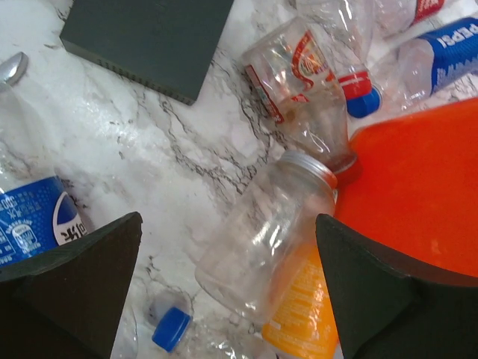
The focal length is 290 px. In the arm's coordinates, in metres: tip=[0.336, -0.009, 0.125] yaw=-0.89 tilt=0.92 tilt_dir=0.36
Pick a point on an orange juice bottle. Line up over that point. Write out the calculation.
Orange juice bottle: at (301, 330)
Going straight down, the gripper lands at: (184, 203)
Gap right in the picture ≈ 0.080 m
Gap up in the picture ≈ -0.100 m
Picture right, in the arm's axes = (cos(yaw), sin(yaw)) = (cos(-0.89), sin(-0.89)) = (0.629, -0.777)
Picture up, in the arm's axes = (-sin(yaw), cos(yaw)) = (0.777, 0.629)
Move = gap right * picture right + gap up * picture up = 0.080 * (0.629, -0.777) + (-0.100) * (0.777, 0.629) = (-0.027, -0.125) m
New position = tip + move = (0.336, -0.009) + (-0.027, -0.125) = (0.309, -0.134) m
Length of the move = sqrt((-0.027)^2 + (-0.125)^2) = 0.128 m
Already lined up (within 0.02 m)? 0.128 >= 0.02, so no
